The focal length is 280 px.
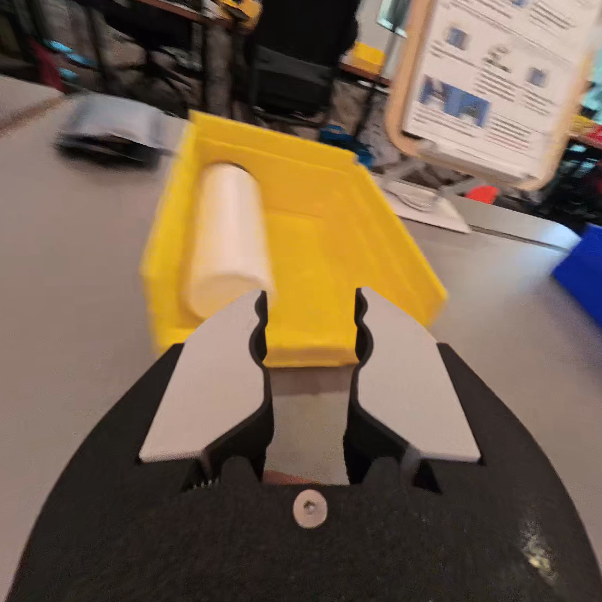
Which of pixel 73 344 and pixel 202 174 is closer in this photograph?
pixel 73 344

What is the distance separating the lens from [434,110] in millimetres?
428

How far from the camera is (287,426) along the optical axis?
0.221m

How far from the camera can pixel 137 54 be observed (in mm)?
3084

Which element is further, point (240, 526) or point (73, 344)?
point (73, 344)

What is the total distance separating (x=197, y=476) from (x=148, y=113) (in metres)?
0.612

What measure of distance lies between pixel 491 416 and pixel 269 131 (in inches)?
15.58

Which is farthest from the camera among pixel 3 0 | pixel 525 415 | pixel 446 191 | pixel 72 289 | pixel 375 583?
pixel 3 0

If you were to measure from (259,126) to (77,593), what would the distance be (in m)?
2.331

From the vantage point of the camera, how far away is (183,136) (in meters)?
0.545

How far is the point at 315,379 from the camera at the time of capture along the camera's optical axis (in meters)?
0.255

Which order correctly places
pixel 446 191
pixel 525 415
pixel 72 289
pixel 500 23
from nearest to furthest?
pixel 72 289
pixel 525 415
pixel 500 23
pixel 446 191

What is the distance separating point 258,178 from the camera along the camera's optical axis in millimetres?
401

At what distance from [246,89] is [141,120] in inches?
52.33

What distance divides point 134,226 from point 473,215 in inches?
27.22

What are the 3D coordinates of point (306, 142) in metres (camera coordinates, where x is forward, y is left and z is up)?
(0.381, -0.009, 0.206)

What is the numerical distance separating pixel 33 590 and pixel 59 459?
6.92 inches

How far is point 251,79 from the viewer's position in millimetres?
1456

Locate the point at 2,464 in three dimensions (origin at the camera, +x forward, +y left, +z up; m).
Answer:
(0.169, 0.170, -0.095)

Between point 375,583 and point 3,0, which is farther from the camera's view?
point 3,0

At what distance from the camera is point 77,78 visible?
238.4 centimetres

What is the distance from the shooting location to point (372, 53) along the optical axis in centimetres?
199.6

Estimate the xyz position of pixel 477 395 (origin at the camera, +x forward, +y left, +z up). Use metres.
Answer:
(0.071, -0.046, -0.025)
